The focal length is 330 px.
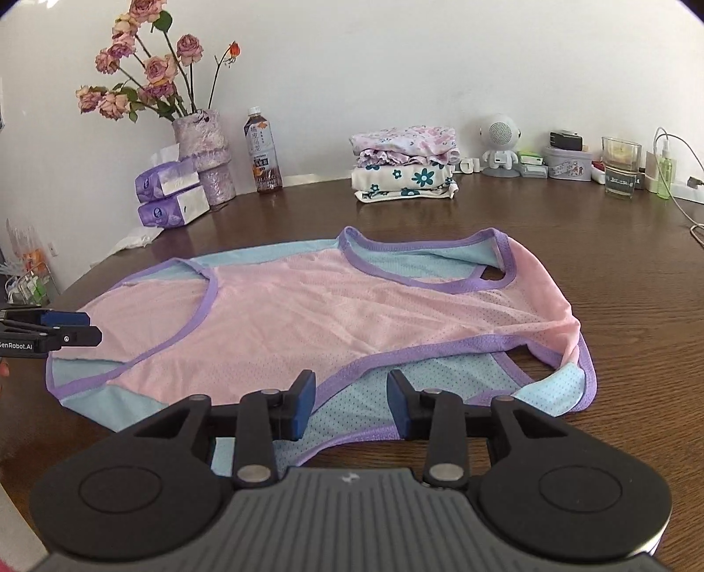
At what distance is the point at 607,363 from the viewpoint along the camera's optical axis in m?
0.167

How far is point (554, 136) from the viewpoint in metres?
0.548

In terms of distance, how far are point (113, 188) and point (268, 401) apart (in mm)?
1230

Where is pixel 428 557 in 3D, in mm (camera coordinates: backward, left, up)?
(-35, -11, -37)

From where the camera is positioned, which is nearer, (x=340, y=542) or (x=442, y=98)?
(x=340, y=542)

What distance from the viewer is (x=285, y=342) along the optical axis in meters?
0.241

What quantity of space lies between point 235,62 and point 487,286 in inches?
30.97

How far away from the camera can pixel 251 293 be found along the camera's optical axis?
1.028 ft

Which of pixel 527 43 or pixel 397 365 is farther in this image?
pixel 527 43

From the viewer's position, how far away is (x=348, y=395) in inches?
7.49

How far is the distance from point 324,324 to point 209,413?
0.571 feet

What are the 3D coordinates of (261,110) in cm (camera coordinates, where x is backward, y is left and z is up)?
(-68.6, 21.9, 45.6)

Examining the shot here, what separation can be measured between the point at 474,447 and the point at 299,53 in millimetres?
798

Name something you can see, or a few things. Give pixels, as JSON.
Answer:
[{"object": "glass", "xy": [621, 165]}]

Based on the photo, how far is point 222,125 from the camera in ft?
2.365

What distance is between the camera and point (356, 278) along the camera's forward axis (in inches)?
11.93

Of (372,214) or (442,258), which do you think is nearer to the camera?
(442,258)

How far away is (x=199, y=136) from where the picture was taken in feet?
2.100
